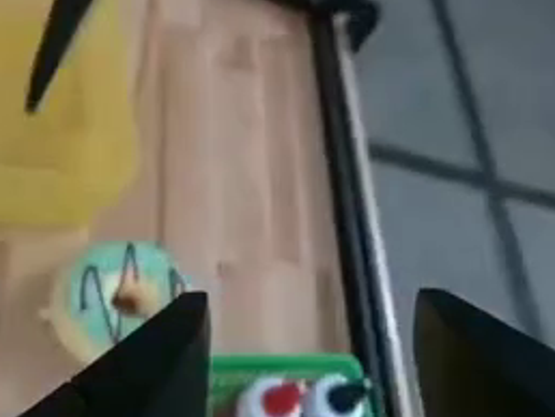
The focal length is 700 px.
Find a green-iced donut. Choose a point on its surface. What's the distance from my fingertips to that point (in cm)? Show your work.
Where the fingertips would meet: pixel (328, 327), depth ≈ 10.9 cm
Green-iced donut: pixel (123, 280), depth ≈ 40.3 cm
Forward = object depth - fingertip depth = 40.3 - 10.9 = 29.4 cm
Right of the fingertips ≈ -8.9 cm
Down from the fingertips ≈ 2.3 cm
Straight-line distance = sqrt(forward^2 + right^2 + down^2) = sqrt(29.4^2 + (-8.9)^2 + 2.3^2) = 30.8 cm
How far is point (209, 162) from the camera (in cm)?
51.3
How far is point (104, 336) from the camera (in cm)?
37.6
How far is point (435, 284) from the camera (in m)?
1.768
